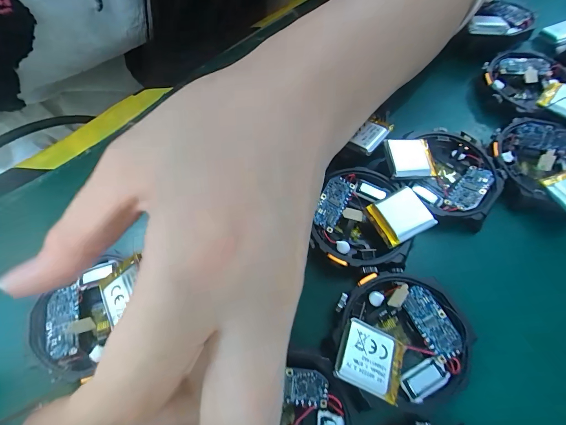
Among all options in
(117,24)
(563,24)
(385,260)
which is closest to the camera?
(385,260)

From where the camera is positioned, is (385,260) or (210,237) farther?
(385,260)

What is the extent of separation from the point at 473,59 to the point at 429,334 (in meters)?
0.168

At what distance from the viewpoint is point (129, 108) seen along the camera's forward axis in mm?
178

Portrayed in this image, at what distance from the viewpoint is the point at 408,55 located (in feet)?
0.496

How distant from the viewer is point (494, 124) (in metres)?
0.165

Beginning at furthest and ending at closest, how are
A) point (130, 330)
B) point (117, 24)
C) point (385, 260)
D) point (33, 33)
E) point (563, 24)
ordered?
point (563, 24) > point (117, 24) > point (33, 33) > point (385, 260) > point (130, 330)

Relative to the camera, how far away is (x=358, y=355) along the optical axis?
107 mm

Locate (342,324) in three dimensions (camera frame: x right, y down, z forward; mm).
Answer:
(23, 43, 116)

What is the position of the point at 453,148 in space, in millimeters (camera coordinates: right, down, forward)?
(89, -33, 157)

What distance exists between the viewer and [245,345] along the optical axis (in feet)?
0.232

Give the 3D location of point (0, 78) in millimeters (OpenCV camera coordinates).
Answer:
(-154, -73, 164)

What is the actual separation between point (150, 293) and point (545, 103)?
0.668ft

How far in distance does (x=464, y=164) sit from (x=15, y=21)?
0.229 metres

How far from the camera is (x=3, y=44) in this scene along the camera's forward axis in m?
0.147

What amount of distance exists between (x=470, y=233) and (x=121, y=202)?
0.488 feet

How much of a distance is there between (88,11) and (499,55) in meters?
0.235

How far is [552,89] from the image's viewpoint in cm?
16.2

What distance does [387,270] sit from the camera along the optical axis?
4.98 inches

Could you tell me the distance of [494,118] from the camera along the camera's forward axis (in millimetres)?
166

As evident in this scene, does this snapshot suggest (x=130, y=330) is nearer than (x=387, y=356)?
Yes

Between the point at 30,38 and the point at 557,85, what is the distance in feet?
0.905

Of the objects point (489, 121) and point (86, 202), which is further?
point (489, 121)
